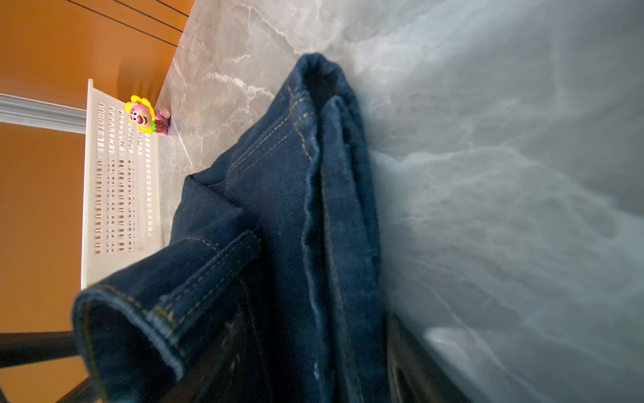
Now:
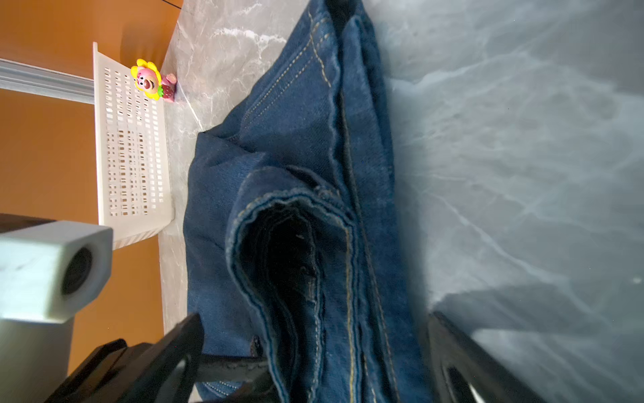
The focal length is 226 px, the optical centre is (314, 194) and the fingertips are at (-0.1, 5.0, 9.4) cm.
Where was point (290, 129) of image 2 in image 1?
[272, 193]
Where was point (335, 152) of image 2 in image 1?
[307, 237]
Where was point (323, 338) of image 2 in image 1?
out of view
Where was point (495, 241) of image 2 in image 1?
[492, 351]
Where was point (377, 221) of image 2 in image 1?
[360, 315]
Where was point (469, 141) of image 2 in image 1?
[459, 232]
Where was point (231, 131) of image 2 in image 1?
[218, 178]
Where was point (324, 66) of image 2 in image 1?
[305, 141]
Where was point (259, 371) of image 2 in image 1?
out of view
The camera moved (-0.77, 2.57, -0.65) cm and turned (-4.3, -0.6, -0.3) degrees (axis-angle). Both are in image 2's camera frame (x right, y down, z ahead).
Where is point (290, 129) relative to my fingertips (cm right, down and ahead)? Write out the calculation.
Match in image 1: (272, 193)
Lens distortion: small, but non-square pixels can throw off triangulation
Depth ≈ 13.5 cm
Right of the camera ≈ -1.4 cm
Down from the camera ≈ -3.6 cm
From the fingertips = (right, down, depth) − fingertips = (-1.4, -3.6, 13.5) − (-0.1, 5.0, 9.4) = (-1.3, -8.6, 4.1) cm
Is that point where the fingertips would close? no
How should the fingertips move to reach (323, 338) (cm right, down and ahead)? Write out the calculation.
Match in image 1: out of view, so can't triangulate
Depth ≈ 11.4 cm
Right of the camera ≈ 0.5 cm
Down from the camera ≈ 6.8 cm
From the fingertips = (right, down, depth) − fingertips = (0.5, 6.8, 11.4) − (-0.1, 5.0, 9.4) = (0.6, 1.8, 2.0) cm
Is that point where the fingertips would close? no
